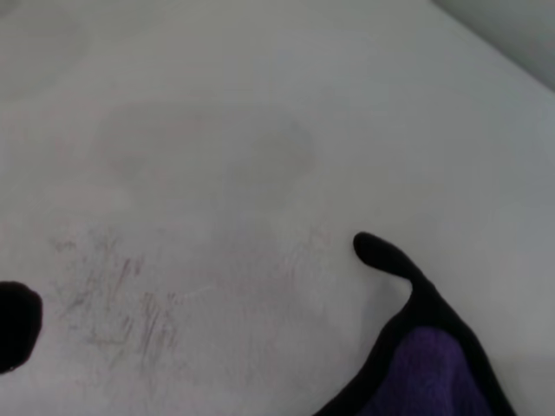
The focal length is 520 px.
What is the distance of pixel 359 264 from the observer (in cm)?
22.3

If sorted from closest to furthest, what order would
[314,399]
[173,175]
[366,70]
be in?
[314,399] < [173,175] < [366,70]

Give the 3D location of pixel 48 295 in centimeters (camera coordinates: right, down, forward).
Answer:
(-8.9, 3.3, 20.2)

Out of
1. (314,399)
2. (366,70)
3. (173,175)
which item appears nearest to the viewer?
(314,399)

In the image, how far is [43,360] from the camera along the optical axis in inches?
7.51

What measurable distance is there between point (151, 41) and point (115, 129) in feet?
0.189

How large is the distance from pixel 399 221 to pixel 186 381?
0.113m

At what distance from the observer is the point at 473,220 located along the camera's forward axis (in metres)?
0.241

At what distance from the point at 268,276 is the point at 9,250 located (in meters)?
0.102

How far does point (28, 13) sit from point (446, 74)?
0.720 feet

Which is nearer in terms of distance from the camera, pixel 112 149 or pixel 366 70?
pixel 112 149

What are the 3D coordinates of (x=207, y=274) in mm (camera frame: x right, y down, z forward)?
(-31, 26, 213)

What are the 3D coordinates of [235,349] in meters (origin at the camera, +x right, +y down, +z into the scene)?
(-0.018, 0.053, 0.200)

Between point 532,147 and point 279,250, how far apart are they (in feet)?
0.469

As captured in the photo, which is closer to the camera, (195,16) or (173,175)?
(173,175)

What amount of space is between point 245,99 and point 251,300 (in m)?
0.103

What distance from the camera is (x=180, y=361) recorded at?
0.196m

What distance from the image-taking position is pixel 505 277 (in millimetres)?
228

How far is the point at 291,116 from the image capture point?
0.257 metres

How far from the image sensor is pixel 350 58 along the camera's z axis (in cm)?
28.1

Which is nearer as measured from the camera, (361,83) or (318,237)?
(318,237)

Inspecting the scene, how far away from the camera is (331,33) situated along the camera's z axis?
0.948 feet

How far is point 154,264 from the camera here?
21.2 centimetres
